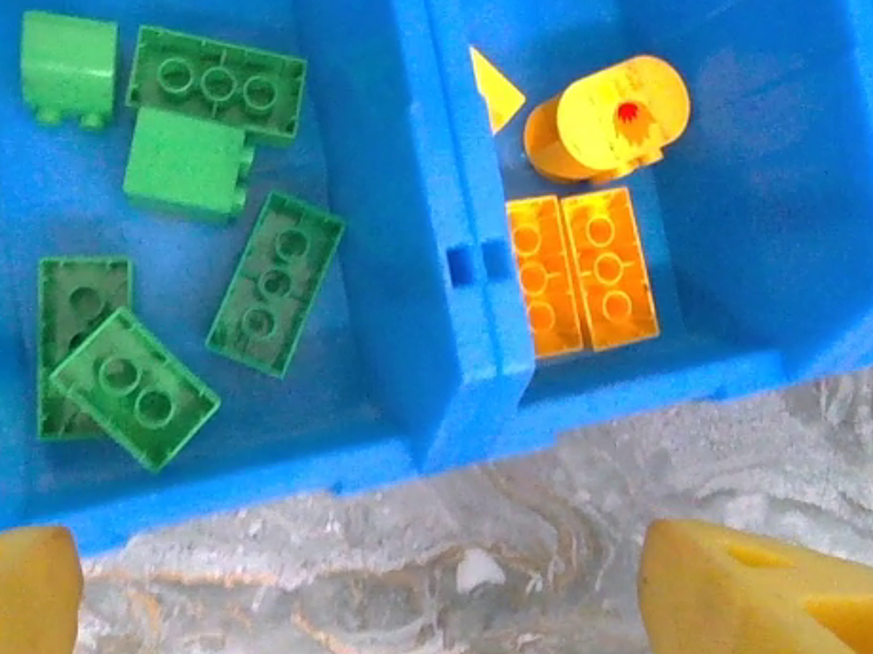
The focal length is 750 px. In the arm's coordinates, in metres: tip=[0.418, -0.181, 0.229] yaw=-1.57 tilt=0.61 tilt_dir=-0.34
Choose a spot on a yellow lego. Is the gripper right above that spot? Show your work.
Yellow lego: pixel (600, 225)
Spot straight below the gripper: (241, 437)
Gap right in the image ≈ 0.146 m
Gap up in the image ≈ 0.086 m
Image right, in the arm's axes = (cos(yaw), sin(yaw)) = (cos(-1.57), sin(-1.57)) = (0.001, -1.000)
Image up, in the arm's axes = (-sin(yaw), cos(yaw)) = (1.000, 0.001)
Move = gap right × image right + gap up × image up = 0.146 × (0.001, -1.000) + 0.086 × (1.000, 0.001) = (0.086, -0.146) m
New position = tip + move = (0.418, -0.181) + (0.086, -0.146) = (0.504, -0.327) m
Distance to move = √(0.086² + (-0.146)²) = 0.169 m
Lined up (within 0.02 m)? 0.169 ≥ 0.02, so no
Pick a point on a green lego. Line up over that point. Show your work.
Green lego: pixel (295, 236)
Spot straight below the gripper: (241, 437)
Gap right in the image ≈ 0.019 m
Gap up in the image ≈ 0.078 m
Image right, in the arm's axes = (cos(yaw), sin(yaw)) = (cos(-1.57), sin(-1.57)) = (0.001, -1.000)
Image up, in the arm's axes = (-sin(yaw), cos(yaw)) = (1.000, 0.001)
Move = gap right × image right + gap up × image up = 0.019 × (0.001, -1.000) + 0.078 × (1.000, 0.001) = (0.078, -0.019) m
New position = tip + move = (0.418, -0.181) + (0.078, -0.019) = (0.496, -0.200) m
Distance to move = √(0.078² + (-0.019)²) = 0.080 m
Lined up before moving (within 0.02 m)? 0.080 ≥ 0.02, so no
